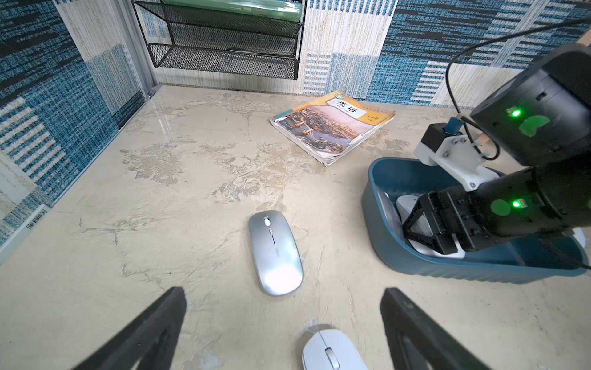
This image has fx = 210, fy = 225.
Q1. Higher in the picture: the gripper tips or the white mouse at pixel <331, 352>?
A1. In the picture, the gripper tips appear higher than the white mouse at pixel <331, 352>.

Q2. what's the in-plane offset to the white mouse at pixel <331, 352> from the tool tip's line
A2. Shift it 0.043 meters to the right and 0.137 meters down.

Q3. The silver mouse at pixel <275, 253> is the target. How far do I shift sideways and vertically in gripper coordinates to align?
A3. Aligning the claw with the silver mouse at pixel <275, 253> in the gripper frame takes 0.013 meters to the left and 0.102 meters down.

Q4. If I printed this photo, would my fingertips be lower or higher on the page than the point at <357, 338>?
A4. In the photo, the fingertips appear higher than the point at <357, 338>.

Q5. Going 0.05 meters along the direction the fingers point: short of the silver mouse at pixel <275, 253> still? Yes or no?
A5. Yes.

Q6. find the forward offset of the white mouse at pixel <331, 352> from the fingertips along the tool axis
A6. Close to 0.043 meters.

